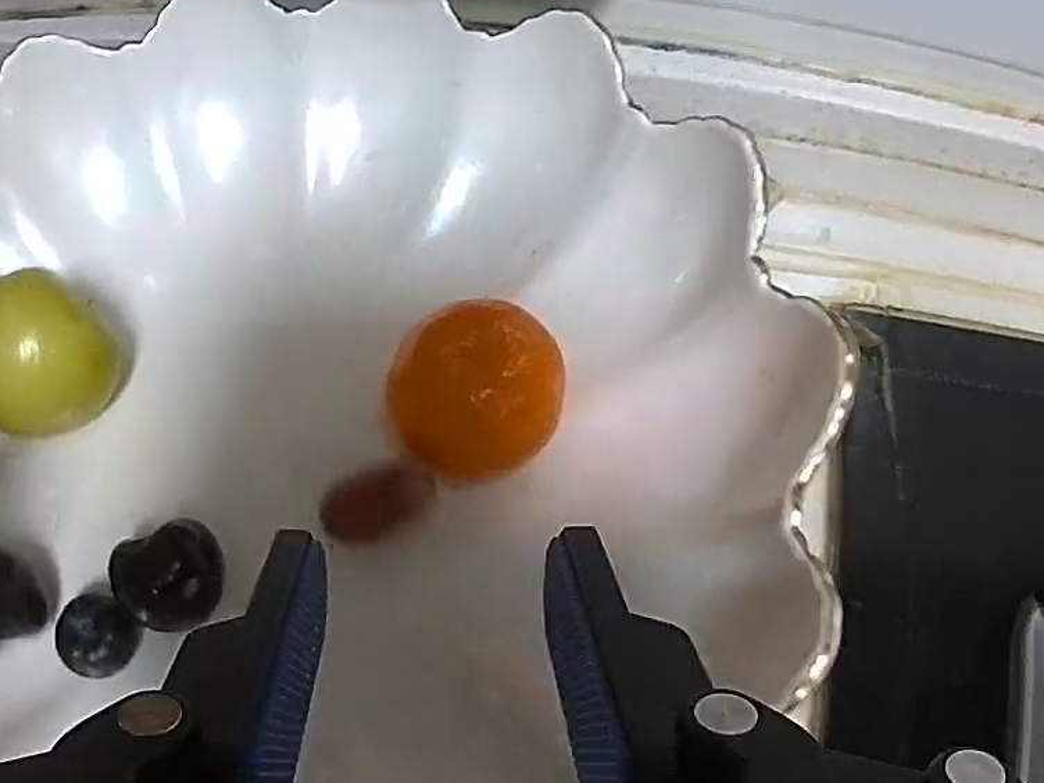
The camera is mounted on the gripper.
Question: in this photo, which way does the orange fruit at (479, 378) have to slide to end up at the bowl at (264, 185): right or left?
Answer: left

Question: Check this for me: is the orange fruit at (479, 378) narrower than 92 mm? (yes/no)
Answer: yes

Question: To get the green fruit at (40, 360) over to the bowl at (264, 185), would it have to go right or left in the image?
Answer: right

Question: If someone slid the bowl at (264, 185) over to the orange fruit at (479, 378), would it travel up or down in the frame?
Answer: down

Question: Answer up or down. In the frame, which way is the bowl at (264, 185) from the green fruit at (40, 360)?
Answer: up

